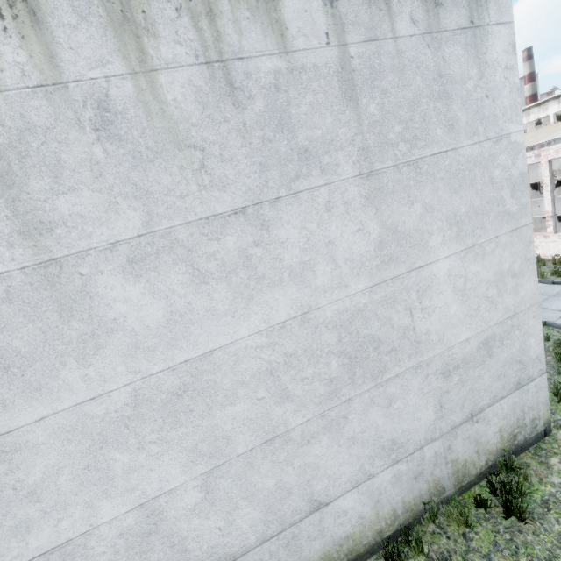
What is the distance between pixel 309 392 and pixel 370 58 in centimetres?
401

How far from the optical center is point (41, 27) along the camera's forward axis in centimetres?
231

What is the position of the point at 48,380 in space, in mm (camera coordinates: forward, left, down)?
(2633, 2176, 942)

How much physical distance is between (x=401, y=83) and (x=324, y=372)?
364 centimetres

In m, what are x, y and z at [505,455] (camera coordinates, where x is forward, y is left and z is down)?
(4.83, -3.87, 3.01)

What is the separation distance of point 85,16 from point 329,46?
231 centimetres

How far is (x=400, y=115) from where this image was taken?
3420mm

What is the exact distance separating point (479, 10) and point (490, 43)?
409 mm

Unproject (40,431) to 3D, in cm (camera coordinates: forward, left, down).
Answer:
(266, 228, 144)

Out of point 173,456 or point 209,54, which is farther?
point 173,456

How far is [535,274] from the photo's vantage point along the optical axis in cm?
450

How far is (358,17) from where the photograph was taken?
3115mm

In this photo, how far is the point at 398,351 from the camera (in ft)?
12.6

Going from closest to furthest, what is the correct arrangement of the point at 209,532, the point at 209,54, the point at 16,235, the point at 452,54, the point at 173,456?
the point at 16,235
the point at 209,54
the point at 173,456
the point at 209,532
the point at 452,54

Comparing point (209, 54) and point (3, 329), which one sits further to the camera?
point (209, 54)

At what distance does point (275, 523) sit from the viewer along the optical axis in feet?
11.8

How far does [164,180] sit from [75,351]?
1841 mm

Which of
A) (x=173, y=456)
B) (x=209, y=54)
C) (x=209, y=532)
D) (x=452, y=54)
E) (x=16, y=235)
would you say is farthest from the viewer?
(x=452, y=54)

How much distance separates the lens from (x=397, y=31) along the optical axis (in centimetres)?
328

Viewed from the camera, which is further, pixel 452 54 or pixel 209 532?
pixel 452 54

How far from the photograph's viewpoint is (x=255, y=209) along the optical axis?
3.03 metres

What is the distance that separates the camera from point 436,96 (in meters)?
3.54

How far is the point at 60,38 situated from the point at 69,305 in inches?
90.0
